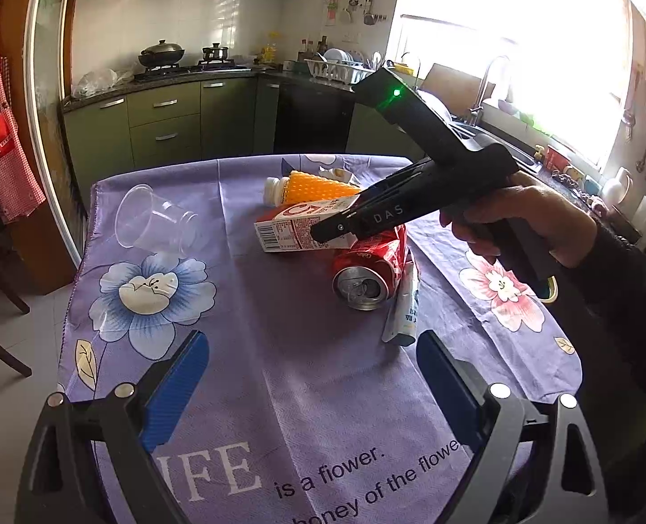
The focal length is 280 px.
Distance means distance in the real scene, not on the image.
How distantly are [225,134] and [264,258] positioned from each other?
5.549 feet

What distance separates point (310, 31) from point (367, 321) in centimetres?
222.3

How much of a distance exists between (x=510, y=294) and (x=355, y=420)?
0.30 meters

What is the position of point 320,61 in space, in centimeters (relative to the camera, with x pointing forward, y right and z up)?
(134.8, -0.4, 122.0)

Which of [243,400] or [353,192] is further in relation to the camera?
[353,192]

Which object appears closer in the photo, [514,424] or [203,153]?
[514,424]

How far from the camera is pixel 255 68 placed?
155.3cm

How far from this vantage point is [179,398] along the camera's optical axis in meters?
0.08

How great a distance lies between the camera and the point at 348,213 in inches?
8.61

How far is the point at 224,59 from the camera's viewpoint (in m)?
1.46

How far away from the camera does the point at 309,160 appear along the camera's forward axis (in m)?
0.48

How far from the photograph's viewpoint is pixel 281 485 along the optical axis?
0.14 metres

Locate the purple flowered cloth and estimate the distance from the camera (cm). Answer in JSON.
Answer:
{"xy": [297, 397], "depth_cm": 19.7}

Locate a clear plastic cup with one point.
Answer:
(153, 222)

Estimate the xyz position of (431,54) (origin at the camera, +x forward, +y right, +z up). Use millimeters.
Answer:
(1213, 668, 1246)

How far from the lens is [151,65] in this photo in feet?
3.79

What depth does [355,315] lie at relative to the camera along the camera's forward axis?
0.880 feet

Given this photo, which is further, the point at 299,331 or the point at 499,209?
the point at 299,331

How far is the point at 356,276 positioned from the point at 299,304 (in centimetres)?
6.3
